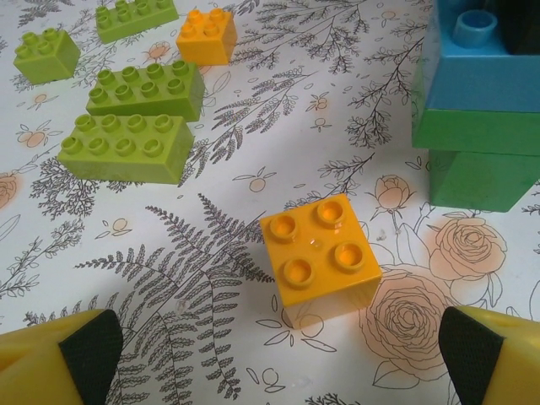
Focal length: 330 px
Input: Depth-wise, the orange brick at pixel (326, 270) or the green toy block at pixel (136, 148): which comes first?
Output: the orange brick
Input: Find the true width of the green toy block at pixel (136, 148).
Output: 3 cm
